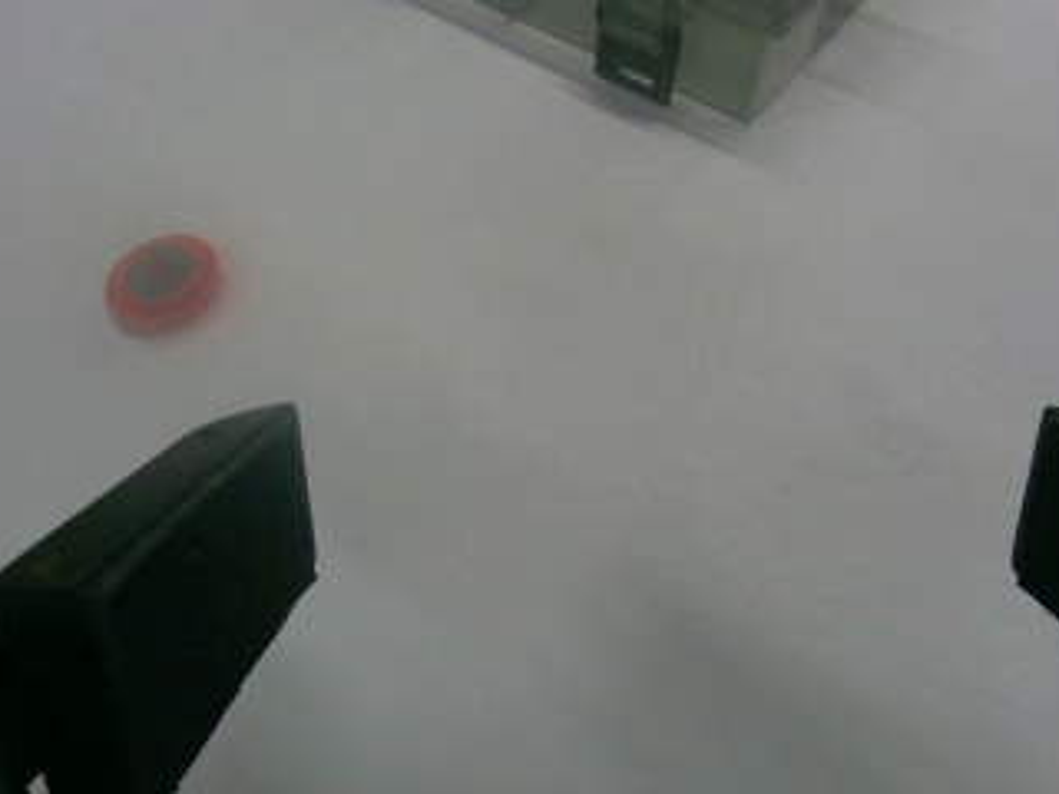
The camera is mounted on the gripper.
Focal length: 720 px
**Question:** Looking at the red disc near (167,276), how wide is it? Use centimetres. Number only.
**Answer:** 3

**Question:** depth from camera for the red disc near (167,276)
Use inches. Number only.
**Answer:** 7

